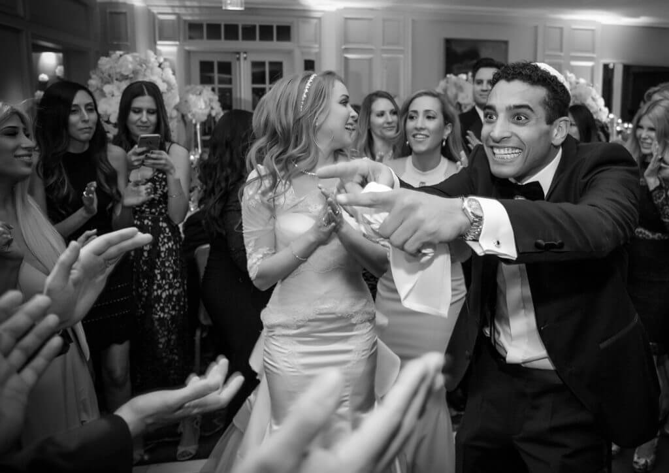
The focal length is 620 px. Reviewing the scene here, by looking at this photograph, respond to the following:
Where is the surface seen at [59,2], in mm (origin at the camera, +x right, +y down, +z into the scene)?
(-3072, -2613, 6871)

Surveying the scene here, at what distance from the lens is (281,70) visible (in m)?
9.23

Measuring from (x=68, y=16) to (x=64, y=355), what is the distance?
641cm

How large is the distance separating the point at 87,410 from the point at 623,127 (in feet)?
26.1

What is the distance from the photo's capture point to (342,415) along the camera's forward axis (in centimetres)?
201

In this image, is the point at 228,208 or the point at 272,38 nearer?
the point at 228,208

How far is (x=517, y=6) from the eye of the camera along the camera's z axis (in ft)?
31.2

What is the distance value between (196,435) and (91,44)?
21.3 ft

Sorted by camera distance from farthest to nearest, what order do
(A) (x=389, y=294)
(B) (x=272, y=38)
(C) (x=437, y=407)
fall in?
(B) (x=272, y=38) → (A) (x=389, y=294) → (C) (x=437, y=407)

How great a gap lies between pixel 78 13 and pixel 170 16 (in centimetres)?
152

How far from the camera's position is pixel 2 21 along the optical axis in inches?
211

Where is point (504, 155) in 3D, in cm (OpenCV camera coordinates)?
(43, -21, 157)

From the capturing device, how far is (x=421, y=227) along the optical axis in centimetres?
104

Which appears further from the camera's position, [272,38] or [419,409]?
[272,38]

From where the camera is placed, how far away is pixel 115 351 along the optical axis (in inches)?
111

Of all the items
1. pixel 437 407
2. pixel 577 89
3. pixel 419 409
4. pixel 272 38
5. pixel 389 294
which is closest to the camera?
pixel 419 409

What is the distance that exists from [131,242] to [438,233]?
0.52 metres

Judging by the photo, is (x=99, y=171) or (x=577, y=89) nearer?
(x=99, y=171)

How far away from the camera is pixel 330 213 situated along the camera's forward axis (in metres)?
1.84

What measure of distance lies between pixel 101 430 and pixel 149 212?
2.16 metres

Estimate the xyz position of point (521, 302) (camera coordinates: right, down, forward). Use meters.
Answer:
(0.50, 0.18, 1.65)

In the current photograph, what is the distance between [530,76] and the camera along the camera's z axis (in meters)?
1.55

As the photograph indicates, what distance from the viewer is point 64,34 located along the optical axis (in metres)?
7.01
